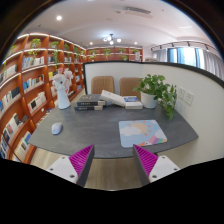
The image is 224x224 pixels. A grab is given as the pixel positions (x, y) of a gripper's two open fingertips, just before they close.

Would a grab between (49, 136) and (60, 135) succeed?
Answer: No

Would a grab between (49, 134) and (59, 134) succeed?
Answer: No

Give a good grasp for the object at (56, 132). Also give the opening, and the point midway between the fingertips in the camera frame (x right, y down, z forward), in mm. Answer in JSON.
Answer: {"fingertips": [[51, 129], [62, 127]], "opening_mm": 89, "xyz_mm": [-355, 110, 472]}

